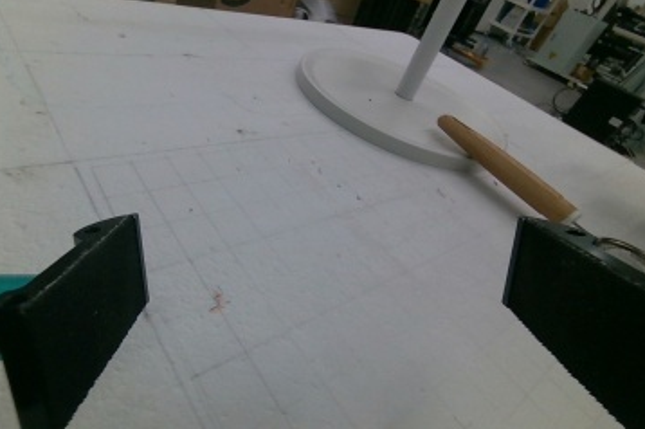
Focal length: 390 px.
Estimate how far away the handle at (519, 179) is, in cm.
28.9
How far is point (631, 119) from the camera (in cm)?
258.6
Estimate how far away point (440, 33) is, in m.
0.332
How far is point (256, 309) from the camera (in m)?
0.154
